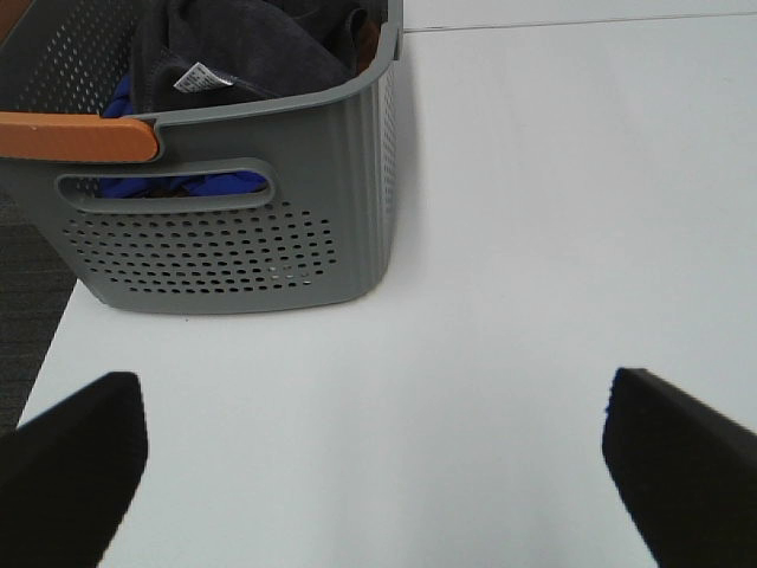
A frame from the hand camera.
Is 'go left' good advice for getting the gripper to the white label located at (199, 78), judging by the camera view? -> Yes
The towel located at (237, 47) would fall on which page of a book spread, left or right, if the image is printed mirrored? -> Right
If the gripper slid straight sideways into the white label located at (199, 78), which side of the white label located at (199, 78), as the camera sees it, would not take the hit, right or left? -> Left
